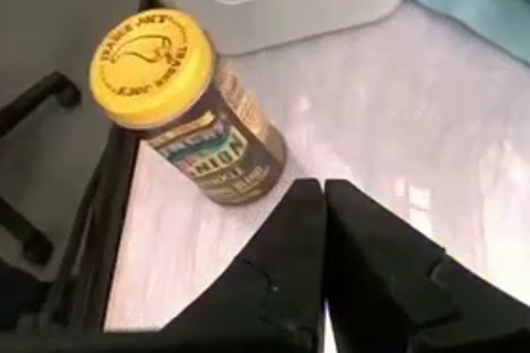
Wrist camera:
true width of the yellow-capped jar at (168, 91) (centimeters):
4.5
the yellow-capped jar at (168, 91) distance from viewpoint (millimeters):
226
